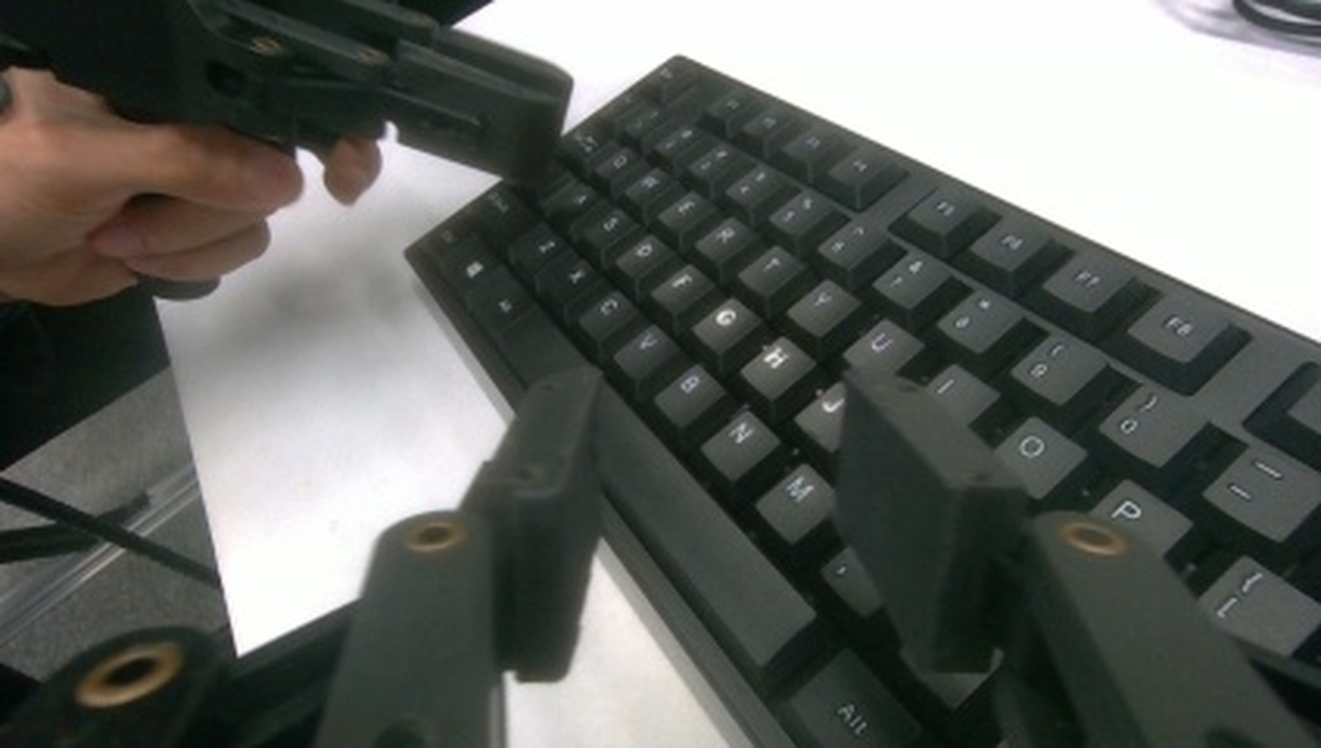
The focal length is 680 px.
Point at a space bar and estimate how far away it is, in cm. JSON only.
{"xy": [758, 615], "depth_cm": 12.7}
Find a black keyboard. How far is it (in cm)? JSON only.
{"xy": [739, 257], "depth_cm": 18.4}
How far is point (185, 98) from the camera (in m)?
0.163
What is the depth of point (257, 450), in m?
0.220
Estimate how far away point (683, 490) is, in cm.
14.8
